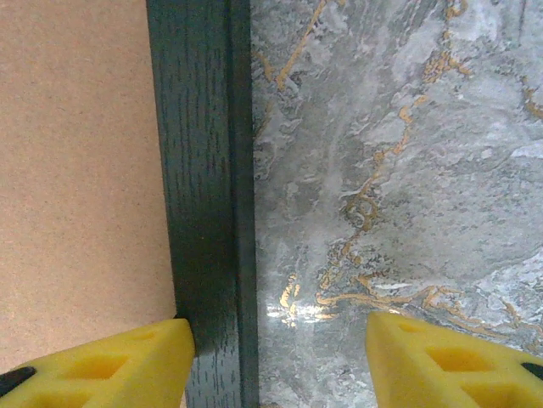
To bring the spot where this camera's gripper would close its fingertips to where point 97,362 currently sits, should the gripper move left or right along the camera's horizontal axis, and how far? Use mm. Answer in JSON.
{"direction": "left", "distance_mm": 39}

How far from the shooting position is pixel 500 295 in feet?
0.344

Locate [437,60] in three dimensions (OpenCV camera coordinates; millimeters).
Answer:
(44, -39, 89)

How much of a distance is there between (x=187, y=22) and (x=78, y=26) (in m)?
0.040

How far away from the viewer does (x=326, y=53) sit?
3.59 inches

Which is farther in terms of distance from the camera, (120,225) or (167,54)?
(120,225)

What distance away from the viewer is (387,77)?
0.091m

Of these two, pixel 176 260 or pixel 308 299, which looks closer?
pixel 176 260

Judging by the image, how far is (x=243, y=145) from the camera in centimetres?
8.1

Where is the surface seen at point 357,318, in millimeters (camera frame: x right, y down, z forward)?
(29, 39, 113)

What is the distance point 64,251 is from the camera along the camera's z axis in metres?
0.116

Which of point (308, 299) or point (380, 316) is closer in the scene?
point (380, 316)

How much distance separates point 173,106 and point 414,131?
6.6 centimetres

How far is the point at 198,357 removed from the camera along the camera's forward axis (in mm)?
96

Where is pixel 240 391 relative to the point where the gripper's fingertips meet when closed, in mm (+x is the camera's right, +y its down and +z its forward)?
(-11, 20, 4)

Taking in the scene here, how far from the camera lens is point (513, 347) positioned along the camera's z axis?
0.359 ft

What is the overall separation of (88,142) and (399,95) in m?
0.094

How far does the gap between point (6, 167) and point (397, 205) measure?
0.128 m

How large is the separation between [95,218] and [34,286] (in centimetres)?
4.3

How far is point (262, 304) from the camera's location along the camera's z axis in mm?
116

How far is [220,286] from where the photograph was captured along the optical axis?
3.44 inches

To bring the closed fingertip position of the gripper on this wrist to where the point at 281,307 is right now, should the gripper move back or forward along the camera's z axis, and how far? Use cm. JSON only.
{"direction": "forward", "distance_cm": 2.2}

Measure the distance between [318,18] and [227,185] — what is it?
0.052 m

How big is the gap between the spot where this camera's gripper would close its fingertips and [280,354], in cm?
3.4

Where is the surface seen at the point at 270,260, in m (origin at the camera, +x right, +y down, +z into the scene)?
(-0.001, 0.019, 0.110)
